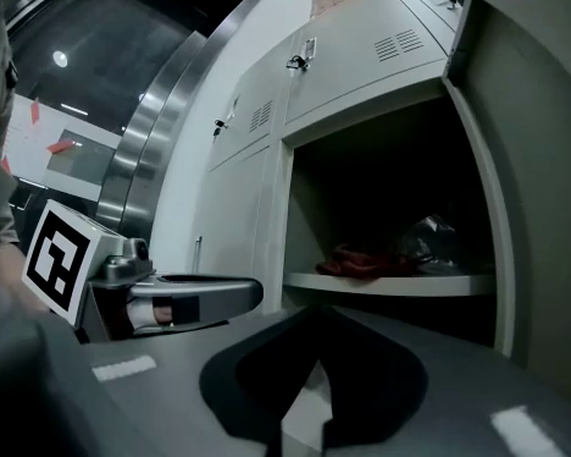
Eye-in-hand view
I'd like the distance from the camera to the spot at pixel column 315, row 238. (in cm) 34.6 cm.
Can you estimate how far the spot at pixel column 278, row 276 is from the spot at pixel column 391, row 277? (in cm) 14.4 cm.
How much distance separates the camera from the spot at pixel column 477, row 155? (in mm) 96 mm.
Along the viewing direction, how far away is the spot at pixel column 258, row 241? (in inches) 10.7 in.
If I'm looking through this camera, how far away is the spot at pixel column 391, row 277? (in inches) 7.1 in.
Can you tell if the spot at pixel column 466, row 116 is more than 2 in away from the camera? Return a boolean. True
